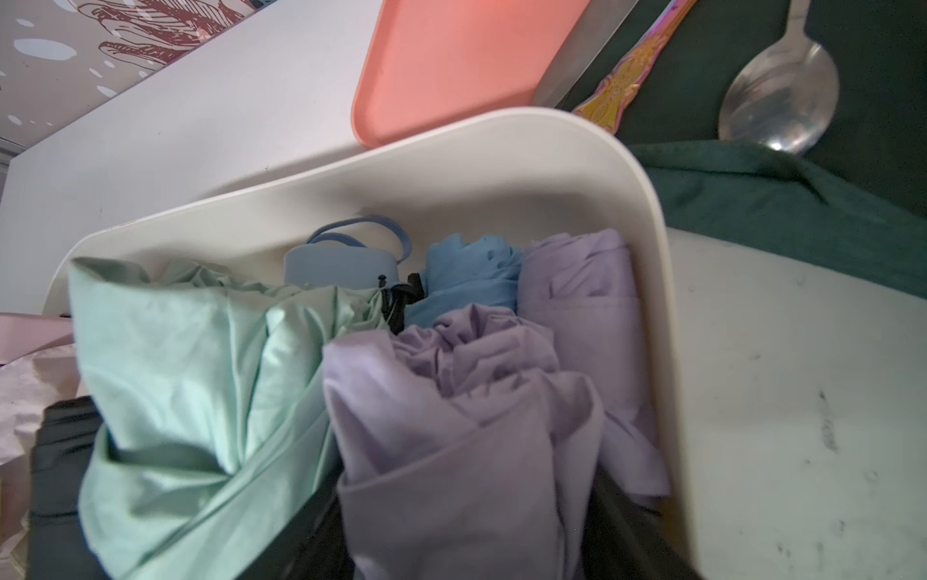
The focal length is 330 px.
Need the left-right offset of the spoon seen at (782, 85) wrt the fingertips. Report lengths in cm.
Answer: right 13.6cm
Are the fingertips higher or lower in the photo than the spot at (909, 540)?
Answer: higher
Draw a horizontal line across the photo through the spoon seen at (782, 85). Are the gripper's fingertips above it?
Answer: no
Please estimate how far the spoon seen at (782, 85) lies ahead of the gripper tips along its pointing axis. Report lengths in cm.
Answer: 10.0cm
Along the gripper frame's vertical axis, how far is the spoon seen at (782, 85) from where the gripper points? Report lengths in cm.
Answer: up 9.8cm
